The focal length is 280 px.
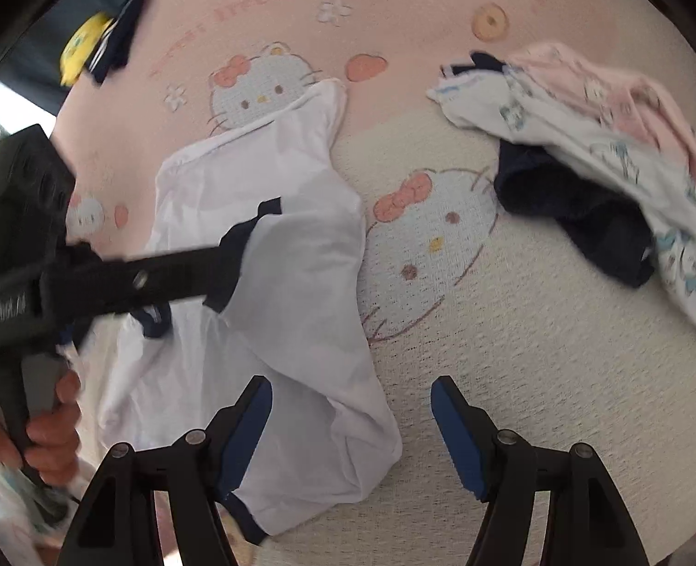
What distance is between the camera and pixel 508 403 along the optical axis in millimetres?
121

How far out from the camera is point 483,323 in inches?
5.82

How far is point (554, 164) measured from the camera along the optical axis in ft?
0.493

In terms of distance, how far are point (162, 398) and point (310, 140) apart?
30.7 cm

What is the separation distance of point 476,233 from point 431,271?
42mm

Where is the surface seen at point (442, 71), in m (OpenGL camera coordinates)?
(0.129, 0.302, -0.305)

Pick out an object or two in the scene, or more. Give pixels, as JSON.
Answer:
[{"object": "navy cuff", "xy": [244, 235]}]

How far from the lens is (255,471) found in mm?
142

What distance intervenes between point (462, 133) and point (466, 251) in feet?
0.464

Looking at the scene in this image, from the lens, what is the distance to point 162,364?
0.724ft

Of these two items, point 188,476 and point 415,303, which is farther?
point 415,303

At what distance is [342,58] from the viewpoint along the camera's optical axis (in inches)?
14.68

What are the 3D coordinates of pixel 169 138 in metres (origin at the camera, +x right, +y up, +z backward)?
(-0.342, 0.283, -0.418)

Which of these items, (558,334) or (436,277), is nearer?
(558,334)

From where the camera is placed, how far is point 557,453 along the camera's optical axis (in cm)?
5.8

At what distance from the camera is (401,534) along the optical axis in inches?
4.12

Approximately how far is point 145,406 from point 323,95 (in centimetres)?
43.3

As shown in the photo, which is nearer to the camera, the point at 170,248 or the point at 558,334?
the point at 558,334
